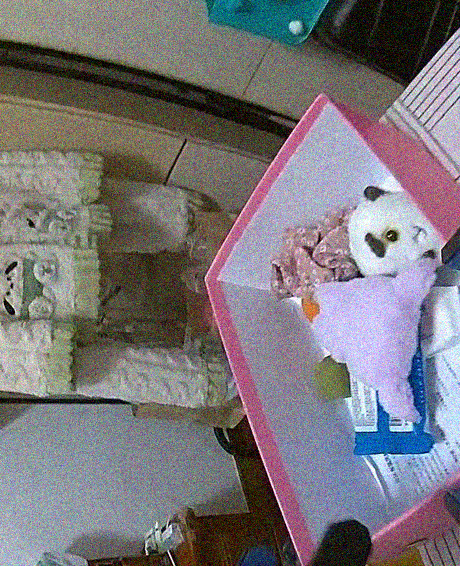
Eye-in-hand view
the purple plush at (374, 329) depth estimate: 13.0 inches
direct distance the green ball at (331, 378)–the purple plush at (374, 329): 3.8 inches
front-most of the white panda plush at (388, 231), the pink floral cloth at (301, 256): The white panda plush
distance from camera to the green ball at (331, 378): 16.2 inches
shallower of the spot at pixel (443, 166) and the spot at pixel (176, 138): The spot at pixel (443, 166)
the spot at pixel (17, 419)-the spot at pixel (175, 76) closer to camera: The spot at pixel (175, 76)
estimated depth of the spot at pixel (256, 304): 19.3 inches
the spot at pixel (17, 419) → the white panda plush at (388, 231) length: 54.9 inches
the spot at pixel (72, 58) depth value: 38.9 inches
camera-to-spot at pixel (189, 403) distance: 42.2 inches
